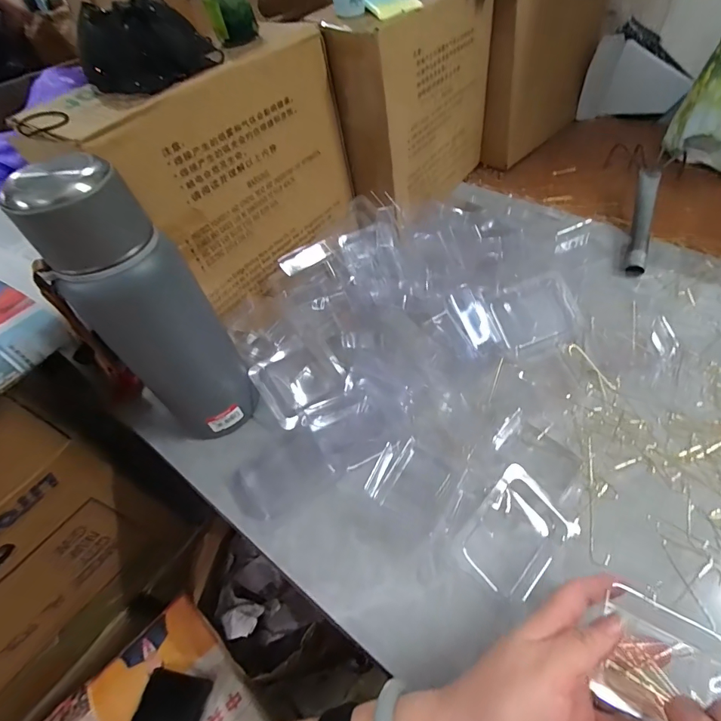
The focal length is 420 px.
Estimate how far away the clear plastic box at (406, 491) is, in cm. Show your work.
Edges: (380, 453), (455, 506)
Physical size ≈ 8.2 cm
Size in pixels = √((455 − 380)² + (506 − 453)²) = 92 px
Distance from the camera = focal length × physical size ÷ size in pixels = 420 × 8.2 ÷ 92 = 37.4 cm
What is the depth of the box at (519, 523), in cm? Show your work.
Edges: (548, 494), (480, 579)
Physical size ≈ 9.0 cm
Size in pixels = √((548 − 480)² + (579 − 494)²) = 109 px
Distance from the camera = focal length × physical size ÷ size in pixels = 420 × 9.0 ÷ 109 = 34.7 cm
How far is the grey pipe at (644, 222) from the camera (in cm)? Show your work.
Edges: (650, 169), (633, 276)
Physical size ≈ 15.1 cm
Size in pixels = √((650 − 633)² + (276 − 169)²) = 108 px
Distance from the camera = focal length × physical size ÷ size in pixels = 420 × 15.1 ÷ 108 = 58.7 cm
